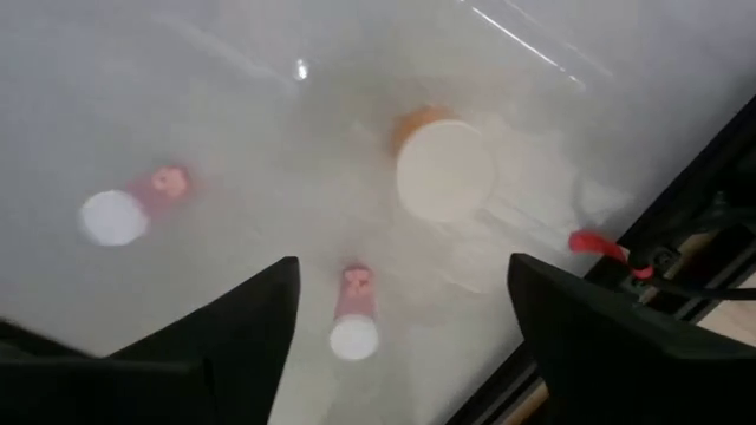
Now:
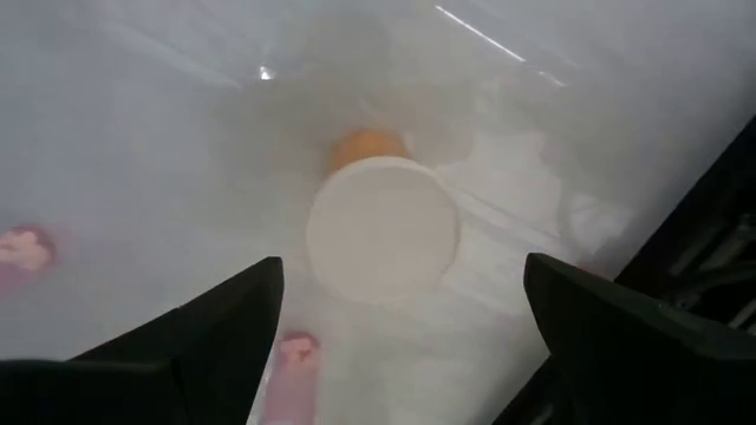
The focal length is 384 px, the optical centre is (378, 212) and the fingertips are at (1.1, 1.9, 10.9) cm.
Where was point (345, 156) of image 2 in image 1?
[417, 122]
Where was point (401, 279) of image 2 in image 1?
[455, 205]
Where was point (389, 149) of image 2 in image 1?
[451, 117]
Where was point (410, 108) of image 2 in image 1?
[462, 92]
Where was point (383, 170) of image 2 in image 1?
[452, 126]
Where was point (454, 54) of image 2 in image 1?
[496, 53]
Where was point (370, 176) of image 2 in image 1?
[443, 132]
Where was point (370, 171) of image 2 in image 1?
[444, 128]
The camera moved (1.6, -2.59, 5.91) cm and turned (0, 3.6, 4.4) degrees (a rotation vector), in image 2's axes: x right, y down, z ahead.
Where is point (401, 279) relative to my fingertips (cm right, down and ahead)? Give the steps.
Same point in image 1: (455, 205)
Lens distortion: small
With the camera's turn undone = (455, 205) rotated by (0, -3.6, -4.4) degrees = (429, 200)
Parallax in y = 200 - 279 = -79 px
Pixels from centre = 200 - 212 = -12 px
Depth = (focal length × move down - pixels from centre × move ahead) / parallax = (384 × (-2.59) - (-12) × 5.91) / (-79) = (-994.56 - (-70.92)) / (-79) = -923.64 / (-79) = 11.7 cm
Right of the camera = (x - centre x) × depth / focal length = (401 - 378) × 11.7 / 384 = 0.7 cm
Down from the camera = (y - centre y) × depth / focal length = (279 - 212) × 11.7 / 384 = 2.0 cm
Offset = (right, down, depth) - fingertips = (0.7, 2.0, 11.7) - (1.1, 1.9, 10.9) = (-0.4, 0.1, 0.8) cm
Between the fingers? maybe
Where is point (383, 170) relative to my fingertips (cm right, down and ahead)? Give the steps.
Same point in image 1: (452, 126)
Lens distortion: small
With the camera's turn undone = (452, 126) rotated by (0, -3.6, -4.4) degrees = (421, 122)
Parallax in y = 122 - 170 = -48 px
Pixels from centre = 122 - 212 = -90 px
Depth = (focal length × move down - pixels from centre × move ahead) / parallax = (384 × (-2.59) - (-90) × 5.91) / (-48) = (-994.56 - (-531.9)) / (-48) = -462.66 / (-48) = 9.6 cm
Right of the camera = (x - centre x) × depth / focal length = (383 - 378) × 9.6 / 384 = 0.1 cm
Down from the camera = (y - centre y) × depth / focal length = (170 - 212) × 9.6 / 384 = -1.1 cm
Offset = (right, down, depth) - fingertips = (0.1, -1.1, 9.6) - (1.1, 1.9, 10.9) = (-1.0, -3.0, -1.3) cm
Between the fingers? no
